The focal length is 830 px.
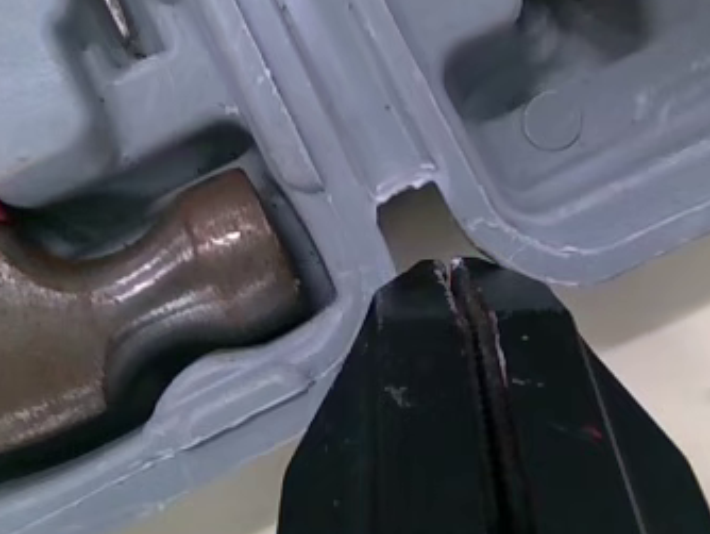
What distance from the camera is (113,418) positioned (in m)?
0.102

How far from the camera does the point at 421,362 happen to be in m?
0.076

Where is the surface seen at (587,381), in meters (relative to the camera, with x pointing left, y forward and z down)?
(-0.020, 0.072, 0.010)

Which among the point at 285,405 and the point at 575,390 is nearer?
the point at 575,390

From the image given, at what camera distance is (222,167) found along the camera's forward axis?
106 mm

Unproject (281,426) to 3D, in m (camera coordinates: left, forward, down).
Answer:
(0.009, 0.100, 0.019)

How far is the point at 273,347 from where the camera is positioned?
10.0 centimetres

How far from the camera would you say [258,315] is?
0.100 m

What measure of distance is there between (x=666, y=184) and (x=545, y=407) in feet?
0.146

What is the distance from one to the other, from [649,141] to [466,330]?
0.041 meters

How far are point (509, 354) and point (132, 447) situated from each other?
0.049 meters

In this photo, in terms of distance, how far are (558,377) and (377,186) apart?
37mm

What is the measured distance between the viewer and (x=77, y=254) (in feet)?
0.355

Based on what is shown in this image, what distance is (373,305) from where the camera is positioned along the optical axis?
0.296ft

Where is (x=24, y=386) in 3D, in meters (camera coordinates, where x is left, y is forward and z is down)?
(0.039, 0.099, 0.014)

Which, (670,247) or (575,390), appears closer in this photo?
(575,390)

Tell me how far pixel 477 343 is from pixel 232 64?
0.150ft

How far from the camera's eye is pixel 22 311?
0.099 meters

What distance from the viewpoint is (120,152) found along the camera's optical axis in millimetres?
102

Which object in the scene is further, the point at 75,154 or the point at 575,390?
the point at 75,154

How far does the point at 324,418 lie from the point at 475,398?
0.042 ft
